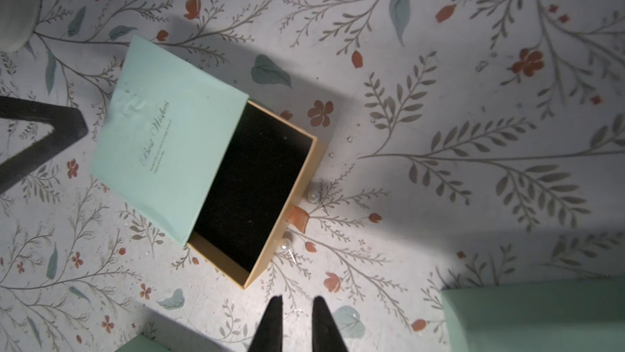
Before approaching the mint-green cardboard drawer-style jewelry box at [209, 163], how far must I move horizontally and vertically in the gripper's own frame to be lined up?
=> left 0.052 metres; up 0.036 metres
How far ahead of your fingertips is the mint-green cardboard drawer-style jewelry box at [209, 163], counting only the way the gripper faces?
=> about 0.058 metres
